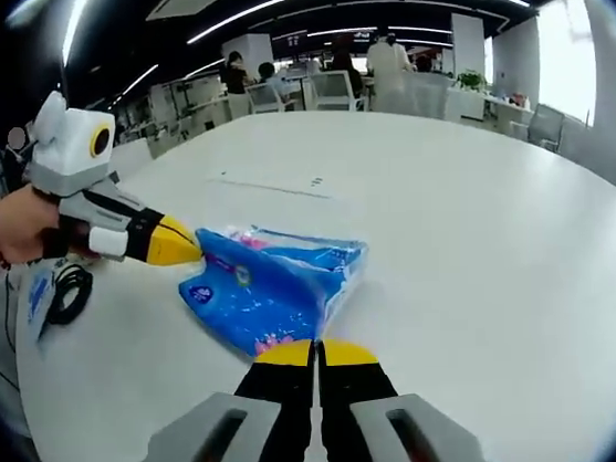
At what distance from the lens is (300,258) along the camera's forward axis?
0.17 m

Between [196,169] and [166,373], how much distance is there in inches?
17.76

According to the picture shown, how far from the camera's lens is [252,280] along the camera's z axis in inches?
6.40

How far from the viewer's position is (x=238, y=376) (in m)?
0.13

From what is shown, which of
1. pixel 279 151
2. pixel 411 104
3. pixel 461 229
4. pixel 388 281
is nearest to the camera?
pixel 388 281

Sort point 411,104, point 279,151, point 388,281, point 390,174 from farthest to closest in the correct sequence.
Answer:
point 411,104 → point 279,151 → point 390,174 → point 388,281

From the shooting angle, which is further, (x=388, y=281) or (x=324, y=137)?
(x=324, y=137)

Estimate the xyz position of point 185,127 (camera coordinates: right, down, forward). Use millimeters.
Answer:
(-2566, -2163, 4040)

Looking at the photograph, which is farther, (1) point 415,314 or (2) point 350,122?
(2) point 350,122

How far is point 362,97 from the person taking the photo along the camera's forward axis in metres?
2.21

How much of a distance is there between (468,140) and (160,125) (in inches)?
224.73

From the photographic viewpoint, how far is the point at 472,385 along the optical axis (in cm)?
9.9

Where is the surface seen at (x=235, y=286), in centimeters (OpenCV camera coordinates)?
(-5.5, 4.2, 16.5)

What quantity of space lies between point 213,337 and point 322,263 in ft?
0.34

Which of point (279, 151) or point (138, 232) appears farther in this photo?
point (279, 151)

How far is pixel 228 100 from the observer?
3.13 m

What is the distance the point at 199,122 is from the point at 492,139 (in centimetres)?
508.2

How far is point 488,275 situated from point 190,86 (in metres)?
6.18

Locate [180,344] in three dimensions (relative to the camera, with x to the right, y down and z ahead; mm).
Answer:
(-105, 93, 155)

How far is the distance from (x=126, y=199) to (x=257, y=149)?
0.39 m

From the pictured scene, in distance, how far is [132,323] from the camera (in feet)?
0.56

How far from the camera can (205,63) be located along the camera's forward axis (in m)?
4.22

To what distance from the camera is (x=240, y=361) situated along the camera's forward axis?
142mm
